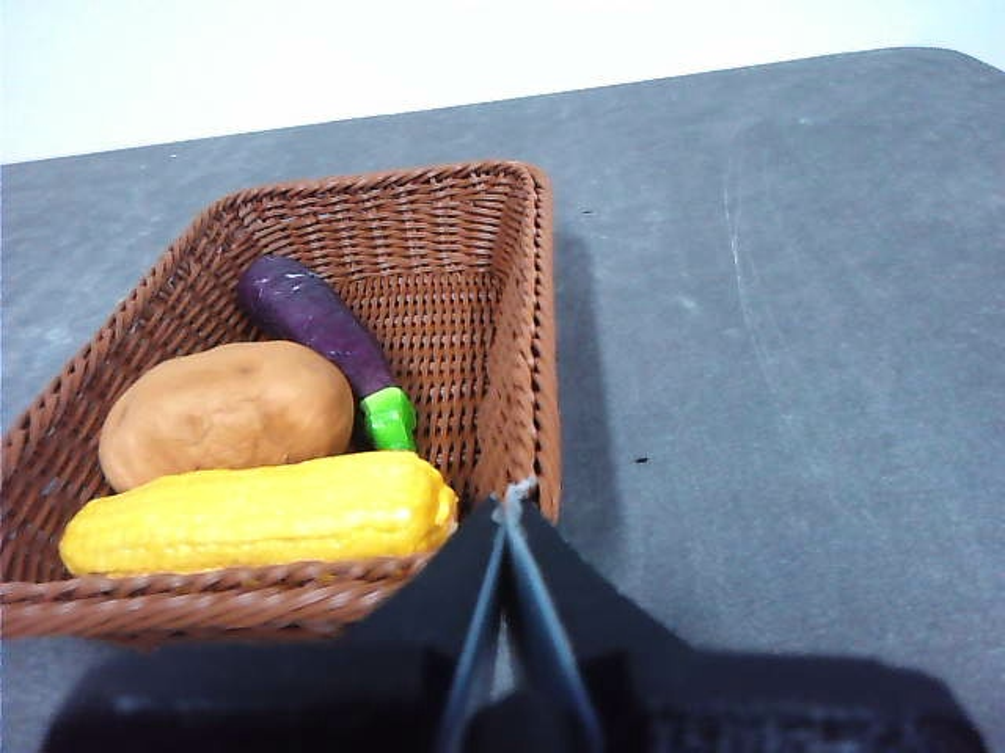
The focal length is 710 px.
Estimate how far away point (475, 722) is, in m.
0.091
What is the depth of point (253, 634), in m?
0.189
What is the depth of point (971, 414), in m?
0.288
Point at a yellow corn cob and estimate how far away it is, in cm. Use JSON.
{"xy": [365, 502], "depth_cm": 21.8}
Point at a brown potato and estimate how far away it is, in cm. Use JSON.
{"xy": [242, 403], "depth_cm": 24.4}
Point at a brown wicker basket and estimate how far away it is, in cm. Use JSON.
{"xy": [437, 251], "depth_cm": 40.7}
